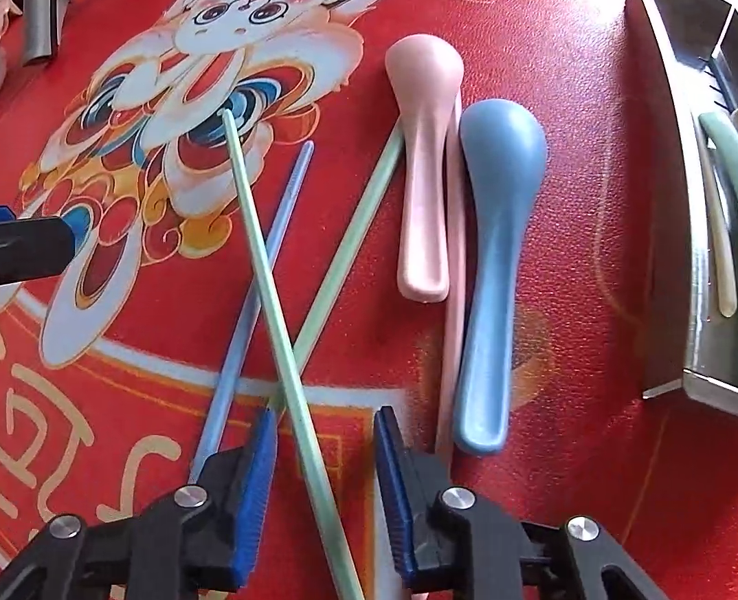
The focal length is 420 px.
camera depth of point column 412, row 163 (inches)	6.2
camera range to point column 623, row 505 (inches)	4.4
point column 131, row 142-point column 269, row 565 closer to camera	point column 269, row 565
